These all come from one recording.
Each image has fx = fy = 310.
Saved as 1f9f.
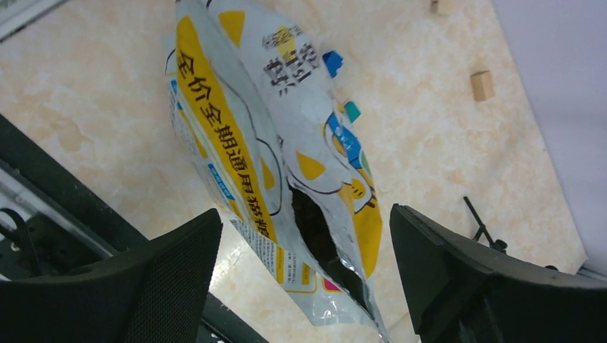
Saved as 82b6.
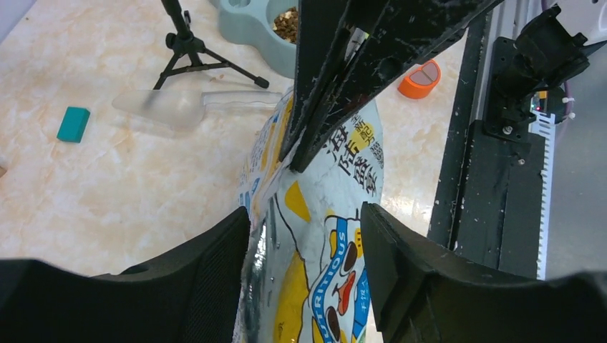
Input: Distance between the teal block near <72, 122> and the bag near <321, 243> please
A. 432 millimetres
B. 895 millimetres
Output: A
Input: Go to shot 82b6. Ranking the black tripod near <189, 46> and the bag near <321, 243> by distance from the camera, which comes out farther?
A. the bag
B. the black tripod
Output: B
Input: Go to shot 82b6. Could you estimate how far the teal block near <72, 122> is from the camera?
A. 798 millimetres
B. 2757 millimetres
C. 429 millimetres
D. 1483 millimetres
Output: C
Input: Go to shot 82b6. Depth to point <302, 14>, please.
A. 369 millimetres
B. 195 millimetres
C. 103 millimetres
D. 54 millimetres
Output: C
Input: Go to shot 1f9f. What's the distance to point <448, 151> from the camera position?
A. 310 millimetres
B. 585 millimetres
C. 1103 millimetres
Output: B
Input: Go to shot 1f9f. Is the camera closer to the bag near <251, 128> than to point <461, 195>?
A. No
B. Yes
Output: B
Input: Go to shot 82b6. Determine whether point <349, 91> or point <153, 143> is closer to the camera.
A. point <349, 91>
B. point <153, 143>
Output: A
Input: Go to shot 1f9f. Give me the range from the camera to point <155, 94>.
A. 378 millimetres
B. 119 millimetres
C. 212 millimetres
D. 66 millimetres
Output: A
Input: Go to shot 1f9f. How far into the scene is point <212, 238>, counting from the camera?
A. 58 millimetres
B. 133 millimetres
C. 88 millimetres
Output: B
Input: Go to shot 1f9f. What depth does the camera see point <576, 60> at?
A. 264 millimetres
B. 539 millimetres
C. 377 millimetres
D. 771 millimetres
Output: B
